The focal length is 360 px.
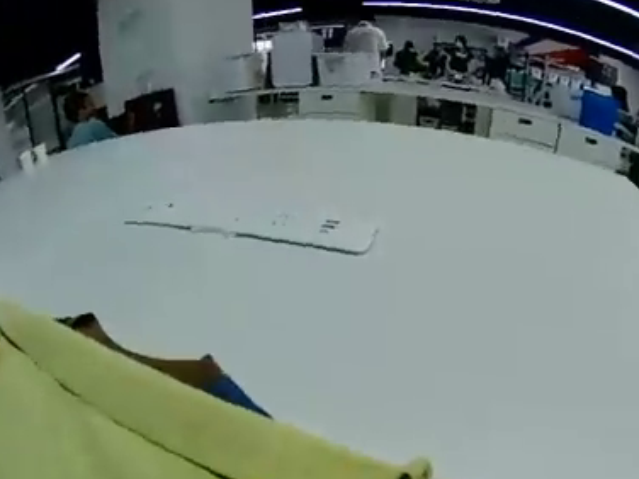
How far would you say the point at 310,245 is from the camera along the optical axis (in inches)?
11.86

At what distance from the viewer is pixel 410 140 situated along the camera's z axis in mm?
669

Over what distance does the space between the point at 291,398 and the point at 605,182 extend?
71.3cm

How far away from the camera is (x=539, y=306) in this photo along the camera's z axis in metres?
0.22

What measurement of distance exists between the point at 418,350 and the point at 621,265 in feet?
0.87

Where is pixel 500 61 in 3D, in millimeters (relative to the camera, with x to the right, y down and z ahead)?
(2825, -3135, 4885)

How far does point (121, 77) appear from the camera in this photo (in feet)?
7.67

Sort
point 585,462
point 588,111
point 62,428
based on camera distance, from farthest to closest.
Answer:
point 588,111 > point 62,428 > point 585,462

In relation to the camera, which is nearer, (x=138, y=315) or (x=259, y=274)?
(x=138, y=315)

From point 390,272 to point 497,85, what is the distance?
560.3 cm

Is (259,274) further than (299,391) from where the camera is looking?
Yes

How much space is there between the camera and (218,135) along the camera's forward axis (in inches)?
32.42

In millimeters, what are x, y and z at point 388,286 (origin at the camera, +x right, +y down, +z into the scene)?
(48, 32, 244)

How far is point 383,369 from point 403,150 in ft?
1.60

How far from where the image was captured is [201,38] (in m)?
2.32

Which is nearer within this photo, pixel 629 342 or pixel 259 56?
pixel 629 342

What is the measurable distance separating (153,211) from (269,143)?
12.59 inches

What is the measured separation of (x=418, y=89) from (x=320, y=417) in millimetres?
2348

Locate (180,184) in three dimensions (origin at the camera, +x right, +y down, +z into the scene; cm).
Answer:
(-20.0, -8.7, 49.2)

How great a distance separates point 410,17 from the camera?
5.34m

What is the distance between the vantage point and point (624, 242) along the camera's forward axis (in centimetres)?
31.6

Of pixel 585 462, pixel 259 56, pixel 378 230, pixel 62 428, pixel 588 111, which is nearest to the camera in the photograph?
pixel 585 462

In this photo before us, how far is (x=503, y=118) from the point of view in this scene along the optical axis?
67.32 inches
